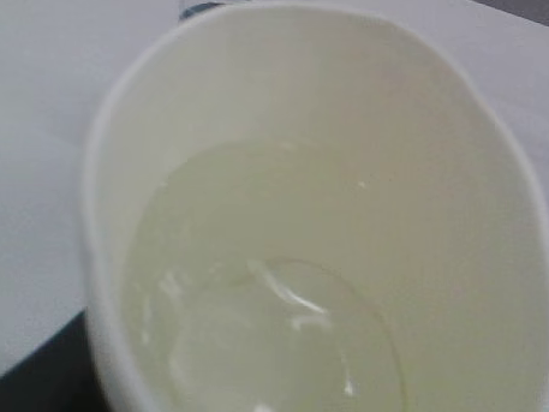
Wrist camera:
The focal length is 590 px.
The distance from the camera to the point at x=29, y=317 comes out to 21.5 centimeters.
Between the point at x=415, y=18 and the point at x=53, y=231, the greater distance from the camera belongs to the point at x=415, y=18.
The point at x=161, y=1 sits 41.8 centimeters from the camera.
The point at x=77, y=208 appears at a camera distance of 25.7 centimeters.
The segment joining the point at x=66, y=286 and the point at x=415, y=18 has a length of 38.0 centimeters.
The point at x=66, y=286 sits 22.8 centimeters from the camera.
